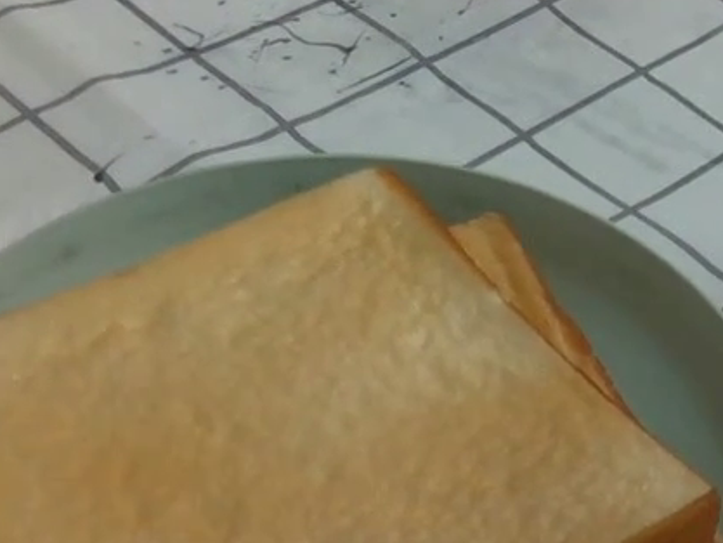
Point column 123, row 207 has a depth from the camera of 38.0 cm.
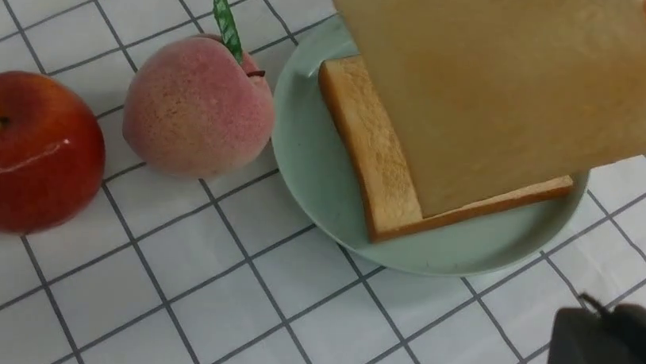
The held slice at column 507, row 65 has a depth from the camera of 28.4 cm.
